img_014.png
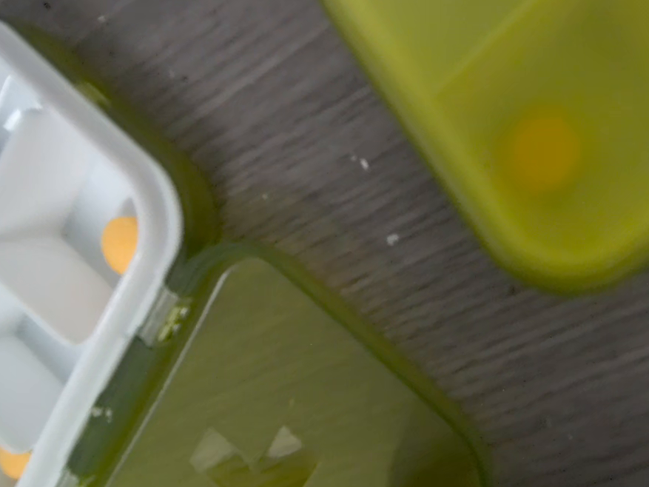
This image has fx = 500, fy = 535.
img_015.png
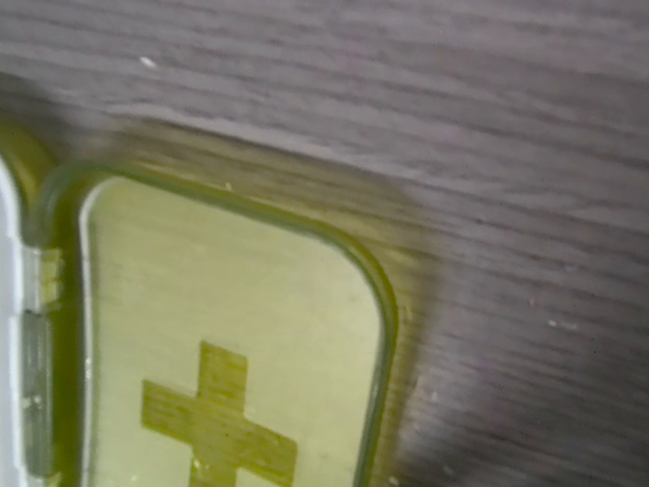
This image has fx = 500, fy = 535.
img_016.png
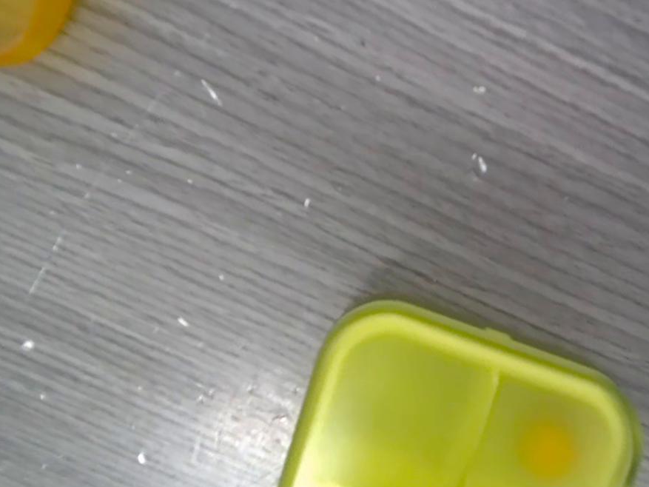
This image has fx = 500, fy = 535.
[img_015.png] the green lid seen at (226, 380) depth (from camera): 11 cm
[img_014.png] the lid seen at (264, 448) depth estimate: 11 cm
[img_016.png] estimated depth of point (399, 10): 11 cm
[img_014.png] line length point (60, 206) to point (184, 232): 3 cm
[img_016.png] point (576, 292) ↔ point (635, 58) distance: 5 cm
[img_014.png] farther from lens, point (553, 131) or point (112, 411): Point (112, 411)
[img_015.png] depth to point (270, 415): 11 cm
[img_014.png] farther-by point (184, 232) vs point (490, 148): 3 cm
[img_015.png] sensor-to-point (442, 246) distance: 8 cm
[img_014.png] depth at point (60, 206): 12 cm
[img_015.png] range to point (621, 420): 7 cm
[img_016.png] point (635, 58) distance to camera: 10 cm
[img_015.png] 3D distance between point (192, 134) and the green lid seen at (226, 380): 5 cm
